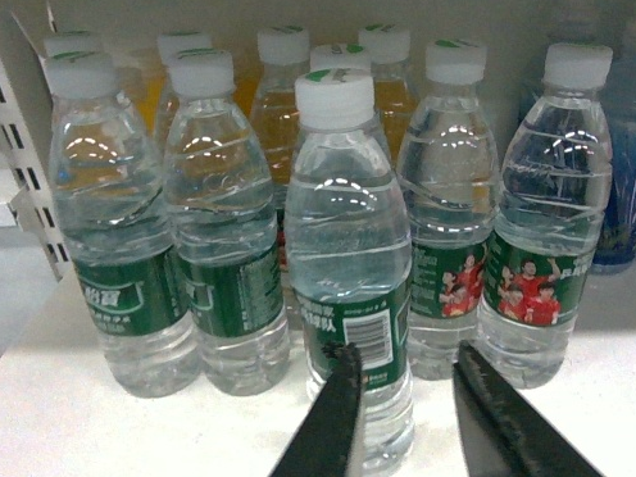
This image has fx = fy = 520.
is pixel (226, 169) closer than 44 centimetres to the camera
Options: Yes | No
Yes
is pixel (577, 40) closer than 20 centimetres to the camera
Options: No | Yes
No
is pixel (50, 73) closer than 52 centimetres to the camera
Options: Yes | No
Yes
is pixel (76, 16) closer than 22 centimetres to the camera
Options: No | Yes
No
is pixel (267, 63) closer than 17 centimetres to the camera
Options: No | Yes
No
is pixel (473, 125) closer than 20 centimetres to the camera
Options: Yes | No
No
